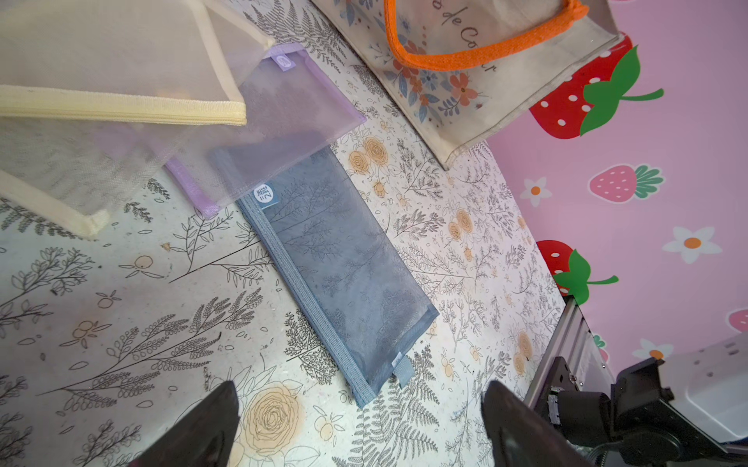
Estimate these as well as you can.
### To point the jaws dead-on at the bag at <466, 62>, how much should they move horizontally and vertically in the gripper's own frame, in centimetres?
right by 10.7 cm, up by 12.2 cm

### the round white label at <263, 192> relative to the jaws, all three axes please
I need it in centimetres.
left by 8.7 cm, up by 2.3 cm, forward by 15.6 cm

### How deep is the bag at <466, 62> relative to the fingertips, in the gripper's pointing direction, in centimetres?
26.4 cm

